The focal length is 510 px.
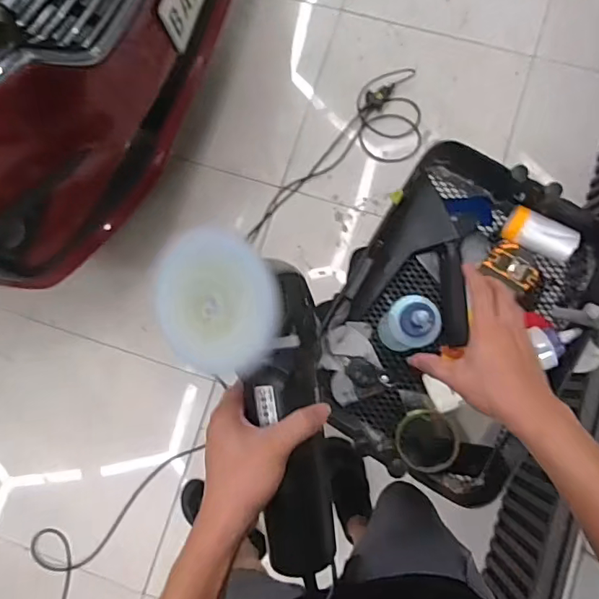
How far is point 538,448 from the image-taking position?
44.6 cm

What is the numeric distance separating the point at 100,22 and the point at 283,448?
2.737ft

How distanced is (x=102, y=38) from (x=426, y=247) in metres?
0.677

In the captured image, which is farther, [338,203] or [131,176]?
[338,203]

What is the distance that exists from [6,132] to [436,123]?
3.851ft

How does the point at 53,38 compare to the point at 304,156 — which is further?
the point at 304,156

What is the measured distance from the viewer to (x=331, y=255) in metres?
1.491

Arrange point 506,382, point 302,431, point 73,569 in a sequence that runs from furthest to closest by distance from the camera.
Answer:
1. point 73,569
2. point 506,382
3. point 302,431

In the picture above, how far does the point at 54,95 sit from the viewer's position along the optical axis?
111.2 cm

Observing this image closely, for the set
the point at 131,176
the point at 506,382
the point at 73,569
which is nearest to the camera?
the point at 506,382

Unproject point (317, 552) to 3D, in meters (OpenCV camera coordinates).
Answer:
(0.017, 0.228, 0.455)

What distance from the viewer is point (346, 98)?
5.387ft

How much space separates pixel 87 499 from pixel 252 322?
4.605 feet

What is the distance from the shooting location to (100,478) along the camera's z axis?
1.502m

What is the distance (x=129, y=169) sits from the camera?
4.145 ft

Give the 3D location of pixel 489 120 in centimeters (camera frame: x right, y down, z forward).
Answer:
(57.4, -53.9, 152.4)

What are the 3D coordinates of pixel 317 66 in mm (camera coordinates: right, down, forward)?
(59, -751, 1626)

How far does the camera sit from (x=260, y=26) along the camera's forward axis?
1617 millimetres

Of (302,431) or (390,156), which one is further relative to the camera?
(390,156)

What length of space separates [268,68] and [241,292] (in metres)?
1.464

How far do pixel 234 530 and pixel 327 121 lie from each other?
4.398 feet

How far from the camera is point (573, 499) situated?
42.4cm

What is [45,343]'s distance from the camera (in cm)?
155.0
